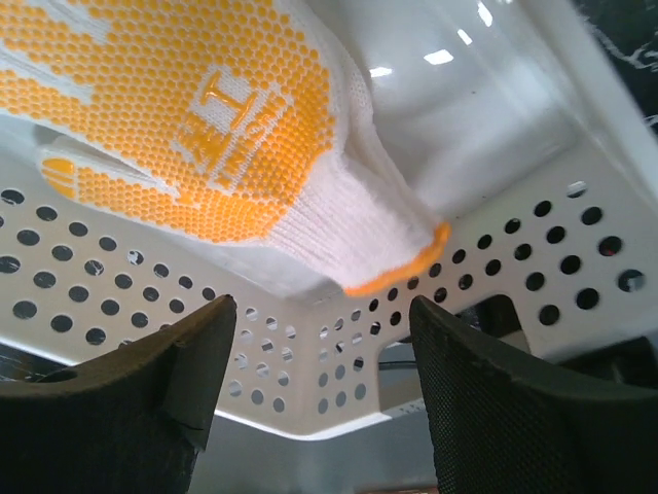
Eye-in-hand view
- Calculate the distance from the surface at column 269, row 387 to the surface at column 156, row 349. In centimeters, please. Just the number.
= 15.6
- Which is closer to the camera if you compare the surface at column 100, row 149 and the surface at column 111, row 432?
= surface at column 111, row 432
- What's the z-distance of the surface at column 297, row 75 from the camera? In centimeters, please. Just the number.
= 14.3
